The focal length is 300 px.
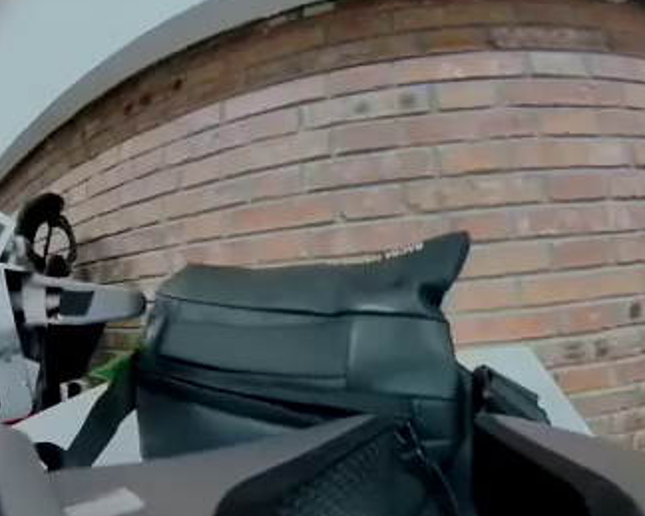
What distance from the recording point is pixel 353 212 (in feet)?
1.73

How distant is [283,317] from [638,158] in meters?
0.60

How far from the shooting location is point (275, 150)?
0.58 metres

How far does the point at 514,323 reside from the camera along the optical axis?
423 mm

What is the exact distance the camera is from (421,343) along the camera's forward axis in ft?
0.43

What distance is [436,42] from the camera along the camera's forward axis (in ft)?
1.50

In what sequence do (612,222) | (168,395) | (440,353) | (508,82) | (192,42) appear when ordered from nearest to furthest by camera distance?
(440,353), (168,395), (612,222), (508,82), (192,42)

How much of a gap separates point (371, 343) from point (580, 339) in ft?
1.56

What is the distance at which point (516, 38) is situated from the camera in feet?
1.31

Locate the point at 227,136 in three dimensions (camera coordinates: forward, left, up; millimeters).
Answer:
(627, 200, 241)

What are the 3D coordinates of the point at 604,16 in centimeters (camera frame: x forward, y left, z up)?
(32.1, -47.9, 49.1)

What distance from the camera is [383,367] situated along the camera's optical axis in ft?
0.44

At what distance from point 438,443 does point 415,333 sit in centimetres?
5.4

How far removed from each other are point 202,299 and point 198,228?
44.6cm

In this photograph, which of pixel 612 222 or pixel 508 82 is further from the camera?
pixel 508 82

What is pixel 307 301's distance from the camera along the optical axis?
187 millimetres

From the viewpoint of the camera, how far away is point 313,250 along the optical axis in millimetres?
558

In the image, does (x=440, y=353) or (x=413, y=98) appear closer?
(x=440, y=353)

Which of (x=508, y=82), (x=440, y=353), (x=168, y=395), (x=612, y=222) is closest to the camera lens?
(x=440, y=353)

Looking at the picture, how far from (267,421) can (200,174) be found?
23.71 inches

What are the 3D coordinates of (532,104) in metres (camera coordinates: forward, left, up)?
(0.397, -0.332, 0.273)

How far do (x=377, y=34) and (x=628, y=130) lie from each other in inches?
19.52

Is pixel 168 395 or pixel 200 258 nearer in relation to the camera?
pixel 168 395
